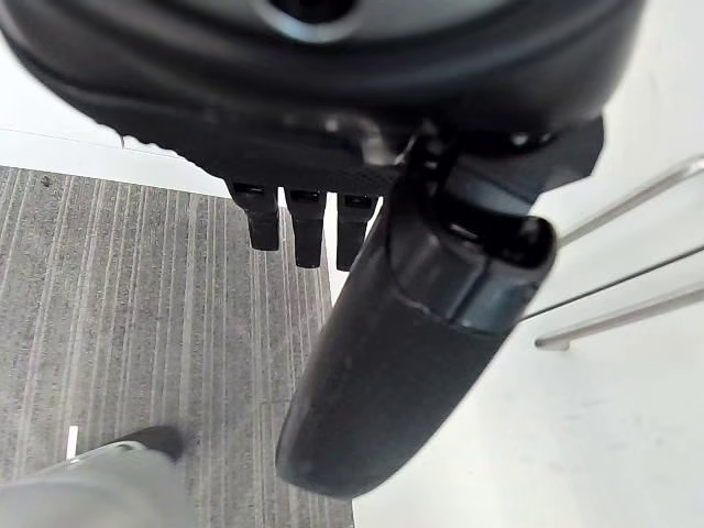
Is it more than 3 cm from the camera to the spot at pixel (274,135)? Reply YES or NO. YES.
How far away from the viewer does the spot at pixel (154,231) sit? ~69.3 cm.
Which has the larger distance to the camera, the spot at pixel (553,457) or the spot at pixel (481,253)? The spot at pixel (553,457).
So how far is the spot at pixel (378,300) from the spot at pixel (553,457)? ~28.1 cm.
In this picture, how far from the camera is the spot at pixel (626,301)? ~20.3 cm.
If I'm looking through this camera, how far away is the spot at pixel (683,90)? ~17.5 cm.
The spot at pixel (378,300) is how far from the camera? ~5.3 cm.
